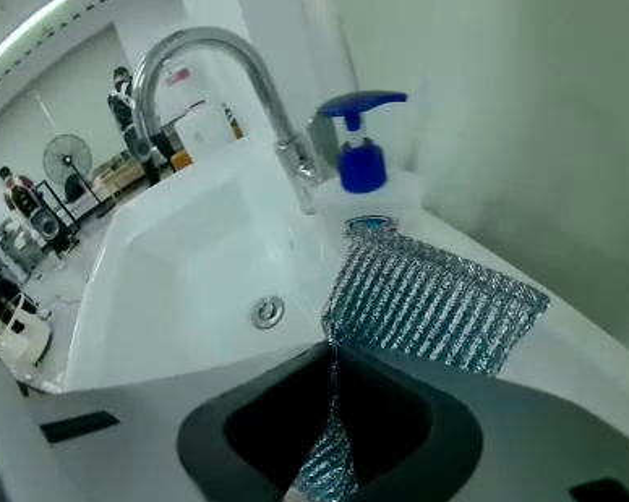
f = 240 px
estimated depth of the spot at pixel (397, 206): 14.2cm
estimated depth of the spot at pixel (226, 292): 48.8cm
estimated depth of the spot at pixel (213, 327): 44.6cm
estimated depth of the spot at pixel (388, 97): 10.8cm
